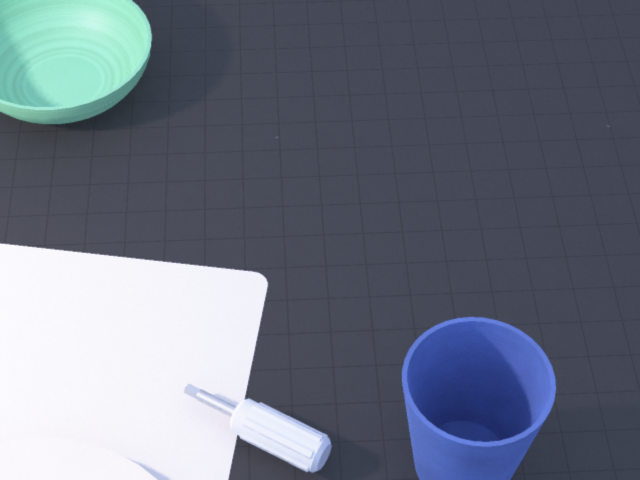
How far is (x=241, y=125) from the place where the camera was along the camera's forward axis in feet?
3.362

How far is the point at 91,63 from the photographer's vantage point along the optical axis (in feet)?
3.490

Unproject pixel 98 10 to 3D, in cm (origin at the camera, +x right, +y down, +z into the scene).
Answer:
(-18.6, -19.3, 107.1)

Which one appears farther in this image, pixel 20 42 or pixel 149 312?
pixel 20 42

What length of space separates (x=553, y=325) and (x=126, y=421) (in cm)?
30.5

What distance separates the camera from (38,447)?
0.820m

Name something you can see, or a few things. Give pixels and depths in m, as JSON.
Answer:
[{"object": "cup", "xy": [475, 398], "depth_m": 0.830}]

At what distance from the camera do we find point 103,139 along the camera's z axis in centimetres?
101.4

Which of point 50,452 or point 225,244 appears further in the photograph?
point 225,244

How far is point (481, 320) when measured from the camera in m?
0.783

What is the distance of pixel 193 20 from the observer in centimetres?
110.5

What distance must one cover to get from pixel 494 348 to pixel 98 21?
478 mm

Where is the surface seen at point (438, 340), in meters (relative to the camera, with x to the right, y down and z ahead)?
(0.073, 0.062, 0.786)

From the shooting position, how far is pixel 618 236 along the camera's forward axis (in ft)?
3.129

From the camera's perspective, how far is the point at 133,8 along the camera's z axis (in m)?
1.046

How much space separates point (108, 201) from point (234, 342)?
6.51 inches

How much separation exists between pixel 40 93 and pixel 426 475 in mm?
466
